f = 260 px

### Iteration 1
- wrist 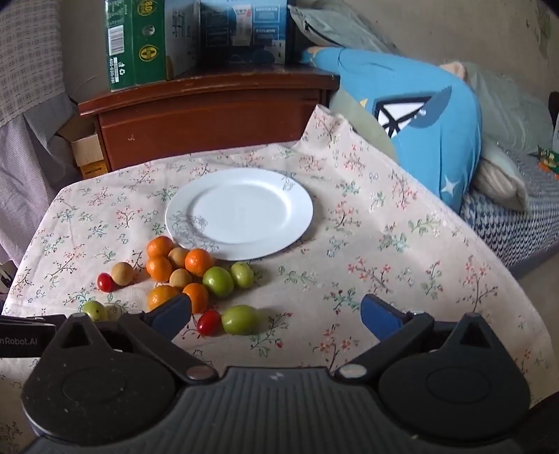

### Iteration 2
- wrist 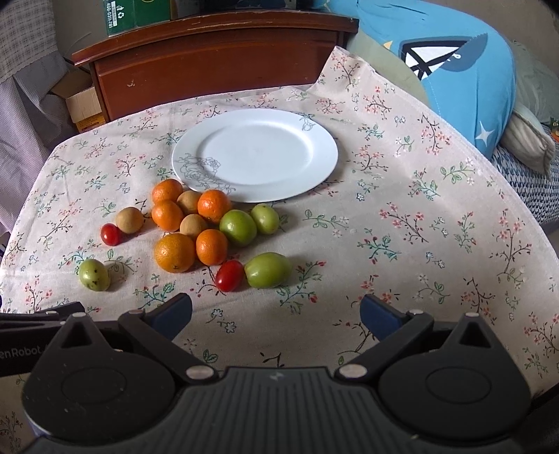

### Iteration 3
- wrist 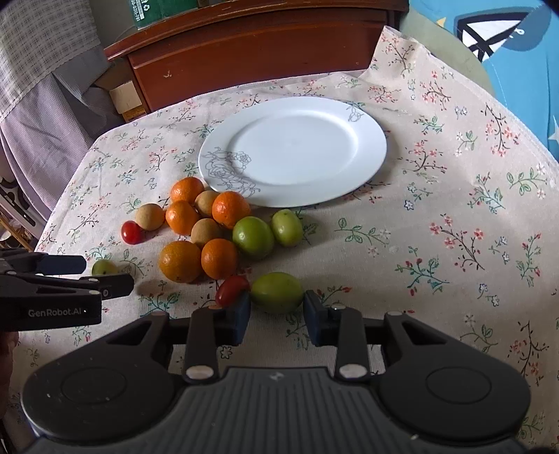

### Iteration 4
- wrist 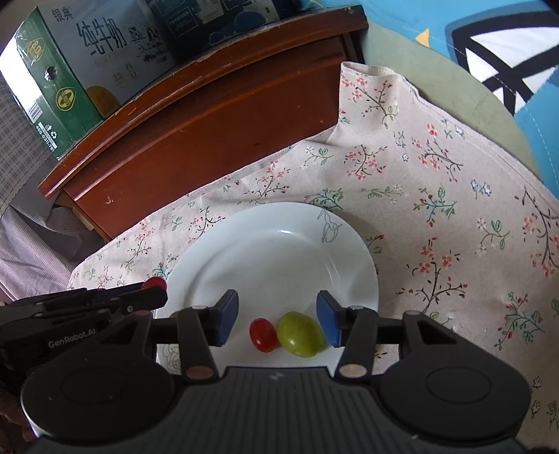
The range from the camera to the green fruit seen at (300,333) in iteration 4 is 6 inches.
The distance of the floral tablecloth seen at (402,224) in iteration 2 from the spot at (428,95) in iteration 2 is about 7 inches.

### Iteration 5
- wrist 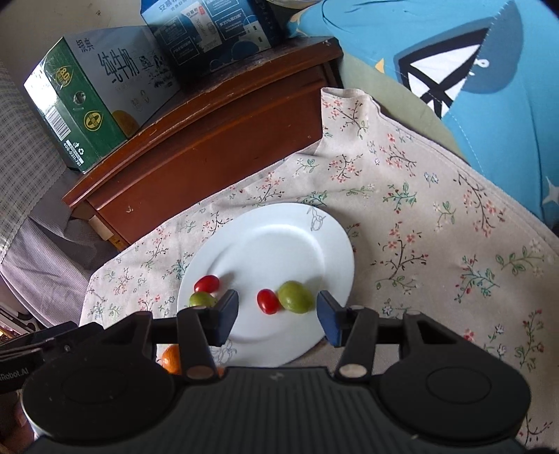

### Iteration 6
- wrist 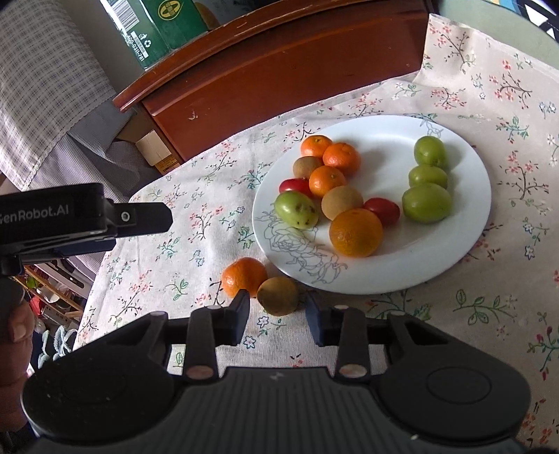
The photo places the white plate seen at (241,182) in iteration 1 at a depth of 16 inches.
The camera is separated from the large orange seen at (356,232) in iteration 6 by 6 inches.
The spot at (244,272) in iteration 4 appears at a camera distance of 10 inches.
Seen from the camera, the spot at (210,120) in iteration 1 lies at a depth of 17 inches.
